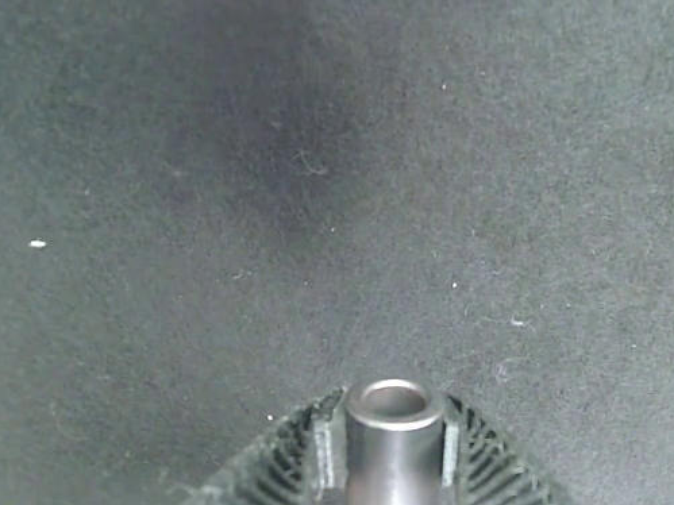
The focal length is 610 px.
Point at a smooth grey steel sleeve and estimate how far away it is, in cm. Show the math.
Location: (399, 427)
Endpoints: (347, 475), (441, 475)
Apparent span = 441 - 347 = 94 px
True span: about 1.9 cm
Depth = focal length * true span / apparent span = 610 * 1.9 / 94 = 12.3 cm
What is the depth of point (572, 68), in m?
0.169
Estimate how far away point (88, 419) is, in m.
0.195
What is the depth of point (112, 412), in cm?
19.4
